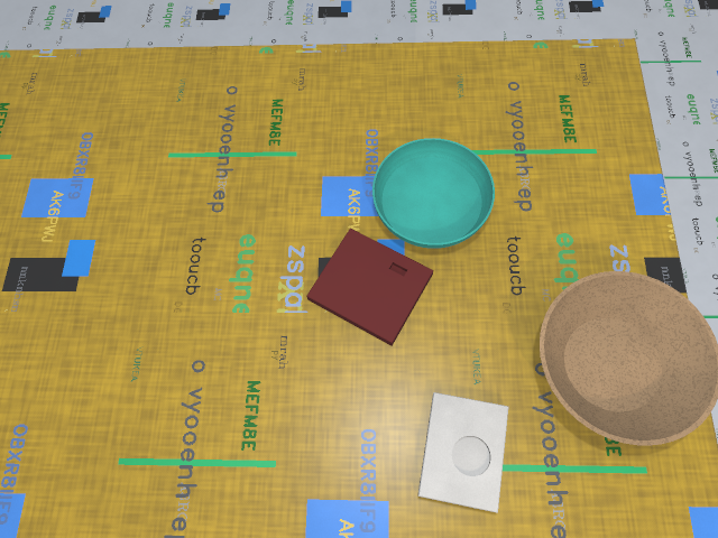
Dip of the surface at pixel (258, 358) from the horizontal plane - 0 degrees
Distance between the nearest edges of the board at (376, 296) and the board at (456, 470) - 44 millimeters
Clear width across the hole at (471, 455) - 25 millimeters
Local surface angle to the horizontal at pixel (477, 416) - 0 degrees
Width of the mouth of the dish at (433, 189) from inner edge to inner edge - 88 millimeters
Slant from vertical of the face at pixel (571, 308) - 36 degrees
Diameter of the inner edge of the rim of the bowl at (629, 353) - 107 millimeters
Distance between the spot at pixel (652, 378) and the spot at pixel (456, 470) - 150 millimeters
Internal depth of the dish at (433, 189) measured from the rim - 16 millimeters
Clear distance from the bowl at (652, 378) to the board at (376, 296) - 85 millimeters
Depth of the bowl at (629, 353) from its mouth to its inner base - 30 millimeters
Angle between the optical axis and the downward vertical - 22 degrees
